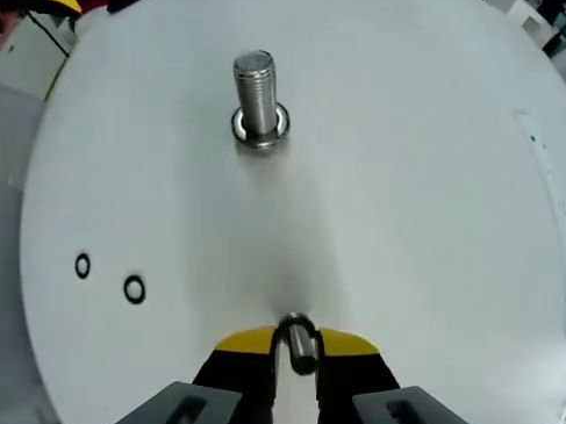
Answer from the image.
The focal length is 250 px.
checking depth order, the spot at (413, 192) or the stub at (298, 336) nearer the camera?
stub at (298, 336)
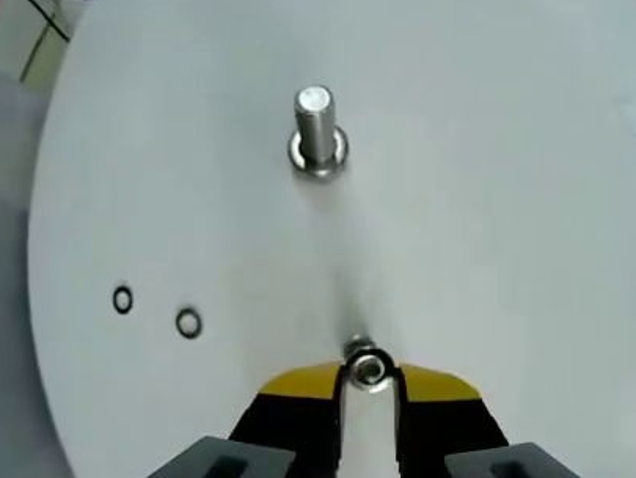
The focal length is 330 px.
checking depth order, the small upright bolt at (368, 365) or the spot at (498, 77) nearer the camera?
small upright bolt at (368, 365)
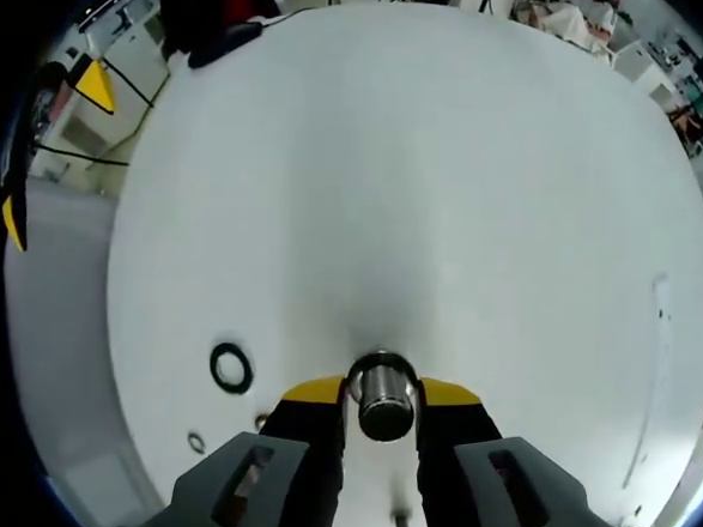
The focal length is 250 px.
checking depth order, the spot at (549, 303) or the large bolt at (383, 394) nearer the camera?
large bolt at (383, 394)
